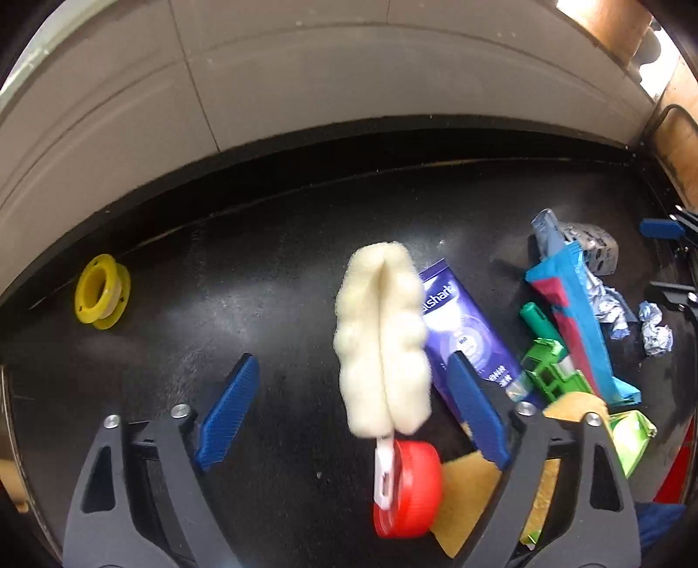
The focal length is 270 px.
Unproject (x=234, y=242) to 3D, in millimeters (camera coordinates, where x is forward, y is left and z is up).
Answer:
(168, 78, 28)

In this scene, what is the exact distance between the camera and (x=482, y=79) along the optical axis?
5.57 inches

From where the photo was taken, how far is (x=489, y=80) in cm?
14.2

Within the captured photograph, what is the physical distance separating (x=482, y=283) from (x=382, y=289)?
0.311ft

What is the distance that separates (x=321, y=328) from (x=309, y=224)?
7.0 cm

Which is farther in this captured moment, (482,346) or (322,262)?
(322,262)

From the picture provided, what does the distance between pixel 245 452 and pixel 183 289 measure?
10.9 centimetres

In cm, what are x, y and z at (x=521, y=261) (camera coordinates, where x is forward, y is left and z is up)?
(17.0, -12.8, 1.7)

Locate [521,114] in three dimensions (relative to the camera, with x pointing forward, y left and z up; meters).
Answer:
(0.179, -0.164, 0.162)

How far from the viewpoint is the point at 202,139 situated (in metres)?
0.134

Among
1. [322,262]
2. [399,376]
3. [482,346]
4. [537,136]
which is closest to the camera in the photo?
[399,376]

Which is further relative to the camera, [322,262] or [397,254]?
[322,262]

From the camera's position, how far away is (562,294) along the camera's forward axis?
0.412 feet

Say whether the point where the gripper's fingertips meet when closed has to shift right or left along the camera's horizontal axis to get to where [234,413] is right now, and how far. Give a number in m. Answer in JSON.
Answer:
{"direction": "left", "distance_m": 0.042}

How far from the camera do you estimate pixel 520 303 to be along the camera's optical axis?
6.20 inches

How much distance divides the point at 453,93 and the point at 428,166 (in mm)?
67

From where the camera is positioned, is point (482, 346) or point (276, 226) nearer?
point (482, 346)

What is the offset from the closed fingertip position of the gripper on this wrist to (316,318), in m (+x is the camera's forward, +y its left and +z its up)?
(0.020, 0.019, 0.015)

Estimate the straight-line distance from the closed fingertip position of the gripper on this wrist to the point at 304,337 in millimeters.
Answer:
30

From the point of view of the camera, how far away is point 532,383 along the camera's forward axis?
0.123m

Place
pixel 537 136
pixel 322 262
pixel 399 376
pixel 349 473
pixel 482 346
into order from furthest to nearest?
1. pixel 537 136
2. pixel 322 262
3. pixel 482 346
4. pixel 349 473
5. pixel 399 376

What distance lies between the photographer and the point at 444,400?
0.132 m

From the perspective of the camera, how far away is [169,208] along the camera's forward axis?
0.154 metres

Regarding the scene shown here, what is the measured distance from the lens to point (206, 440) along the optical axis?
61 millimetres

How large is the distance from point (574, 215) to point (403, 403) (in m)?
0.258

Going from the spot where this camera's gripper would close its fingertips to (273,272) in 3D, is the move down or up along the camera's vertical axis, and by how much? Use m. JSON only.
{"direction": "up", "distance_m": 0.042}

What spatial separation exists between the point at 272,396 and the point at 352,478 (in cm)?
6.4
